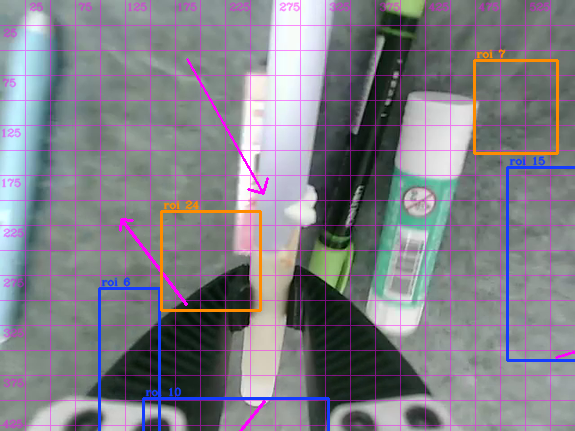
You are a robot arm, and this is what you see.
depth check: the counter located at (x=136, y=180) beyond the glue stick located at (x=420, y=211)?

Yes.

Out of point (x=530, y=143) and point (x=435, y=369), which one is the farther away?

point (x=435, y=369)

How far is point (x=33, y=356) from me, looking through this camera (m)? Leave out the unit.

0.186

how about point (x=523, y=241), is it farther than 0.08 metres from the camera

Yes.

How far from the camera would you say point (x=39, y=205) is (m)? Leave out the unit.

0.153

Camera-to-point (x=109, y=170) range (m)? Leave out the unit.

0.146

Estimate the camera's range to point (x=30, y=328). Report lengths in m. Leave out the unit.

0.179

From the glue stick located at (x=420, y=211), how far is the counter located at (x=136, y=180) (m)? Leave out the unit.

0.099

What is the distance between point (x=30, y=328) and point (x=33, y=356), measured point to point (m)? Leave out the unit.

0.017

